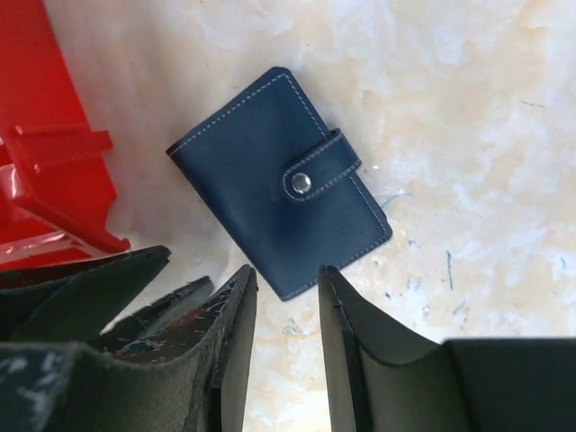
Question: How far forward until the jaws are level with the red plastic bin near (16, 193)?
Answer: 0.6 in

Question: The card holder near (268, 166) on the left side of the tool?
(A) No
(B) Yes
Answer: B

Question: How far in front of the tool tip does the small shiny metal snap near (300, 180) sit along the tool axis, ignoring sideways offset?
(A) 1.3 in
(B) 4.5 in
(C) 2.4 in
Answer: C

Question: For alignment with the red plastic bin near (16, 193), is a rightward move of the end effector required?
(A) No
(B) Yes
Answer: A

Question: If I wanted my jaws lined up with the small shiny metal snap near (300, 180), how far would I slide sideways?
Answer: Right 0.2 in

